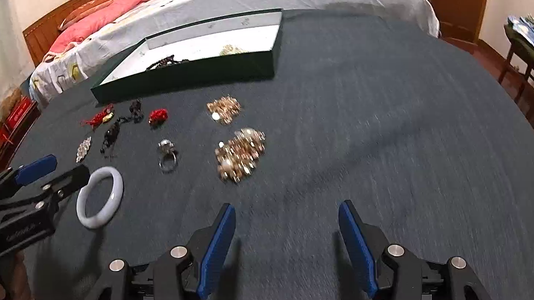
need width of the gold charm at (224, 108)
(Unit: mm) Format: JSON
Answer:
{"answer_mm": 32}
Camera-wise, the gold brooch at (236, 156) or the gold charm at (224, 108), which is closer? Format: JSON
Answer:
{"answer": "gold brooch"}
